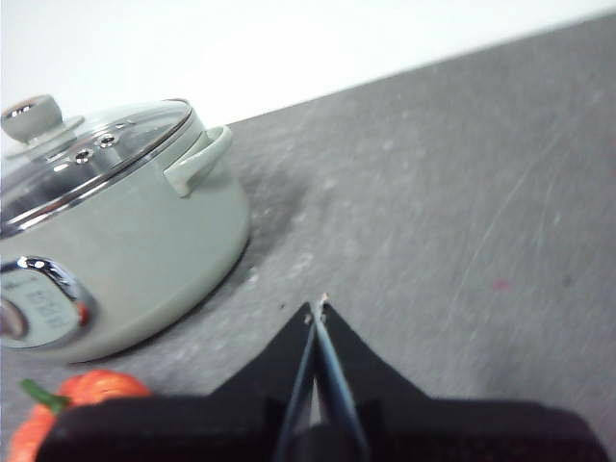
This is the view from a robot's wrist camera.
Which side edge, left or right, could the pumpkin at (108, 385) reach with the shorter sideways trip? left
Scanning the photo from its right edge to its left, does the centre come after or before the pot at (125, 250)? before
In the camera image, does the pumpkin at (108, 385) fail to be on the gripper's left? no
